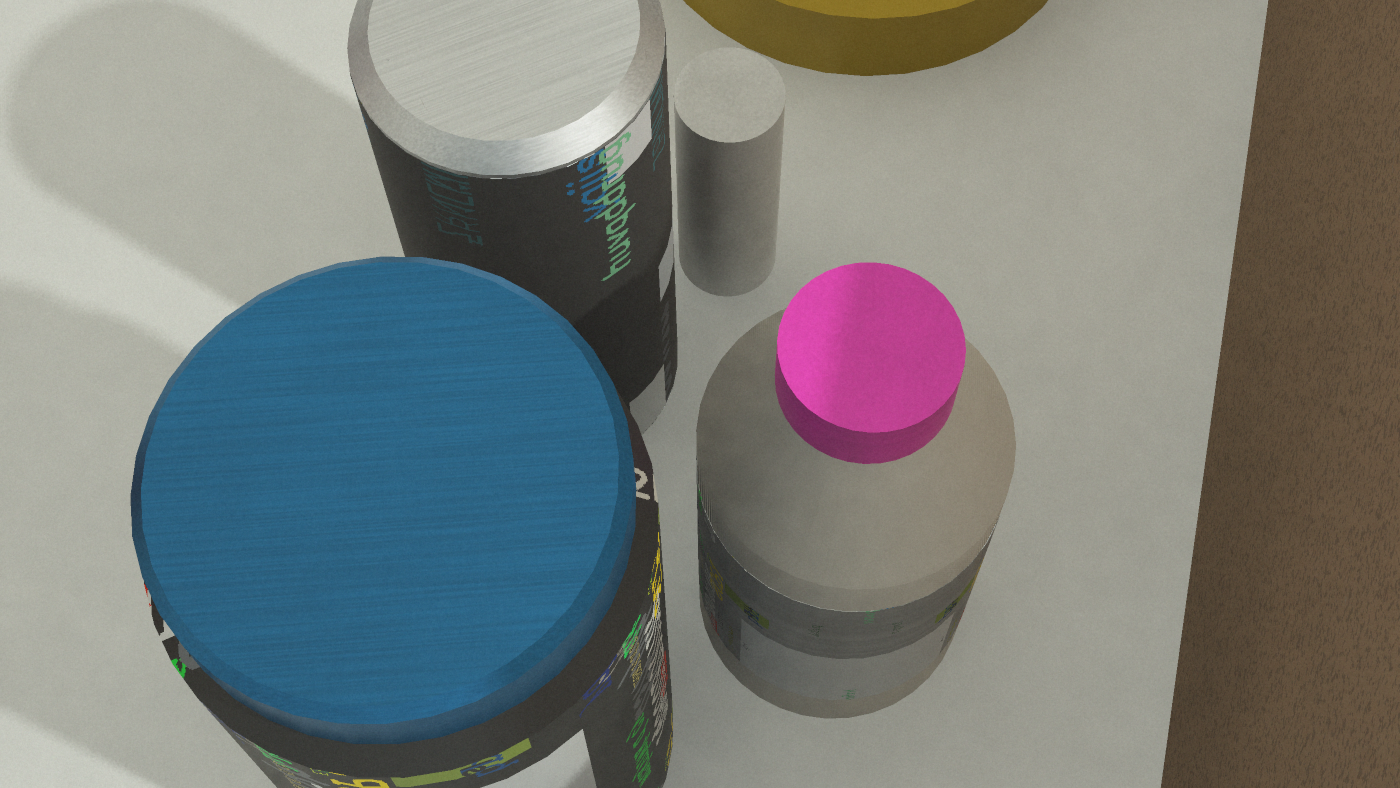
1. Which one is less deep in the scene, the bottle at (847,491) or the jar at (409,538)?
the jar
2. How far into the scene is the point at (938,380), counting from the camera?
0.311 m
3. the depth at the can at (535,159)?
0.318 m
4. How far off is the cylinder at (728,168) from whoever took this picture?
0.402 m
5. The point at (1098,554) and the point at (783,424): which of them is farther from the lens?
the point at (1098,554)
6. Report the point-to-point distance between the point at (428,59) and the jar at (409,538).
0.089 m
